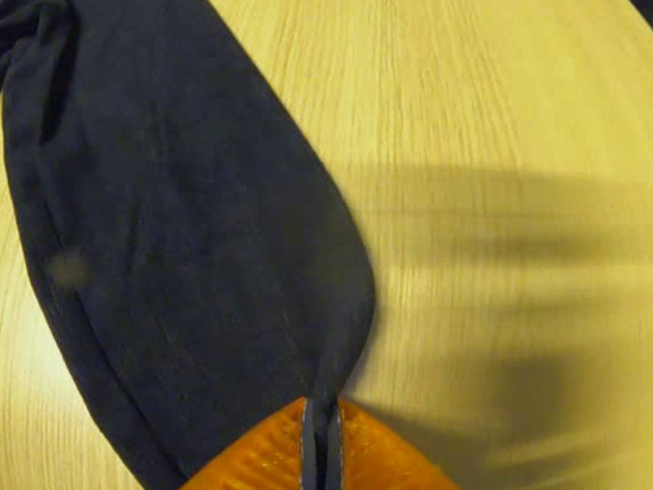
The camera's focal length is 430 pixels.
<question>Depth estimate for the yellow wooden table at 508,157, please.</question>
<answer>It's about 8 inches away.</answer>
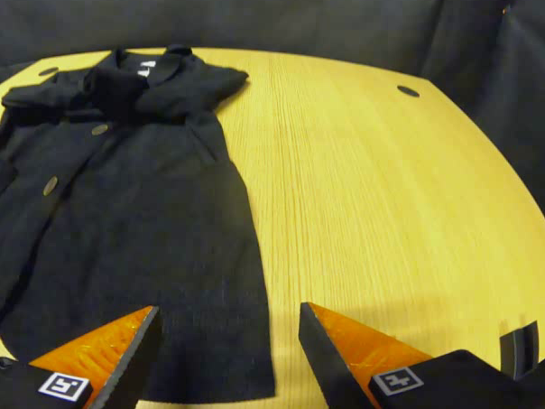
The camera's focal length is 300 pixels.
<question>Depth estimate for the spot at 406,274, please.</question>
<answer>It's about 9 inches away.</answer>
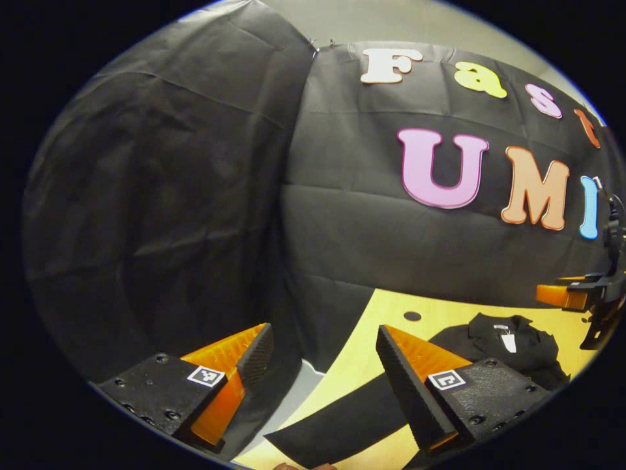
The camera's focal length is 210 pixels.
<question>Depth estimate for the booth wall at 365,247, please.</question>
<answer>It's about 28 inches away.</answer>
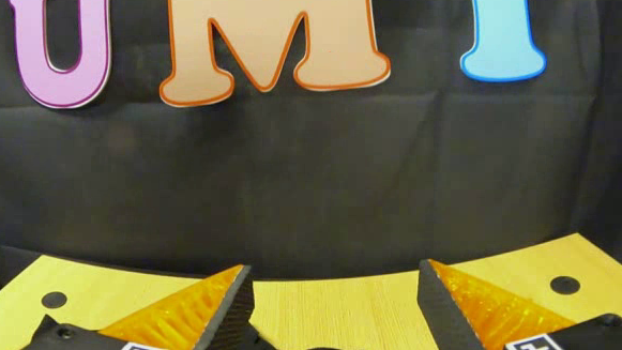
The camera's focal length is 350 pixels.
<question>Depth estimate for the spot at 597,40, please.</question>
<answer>It's about 18 inches away.</answer>
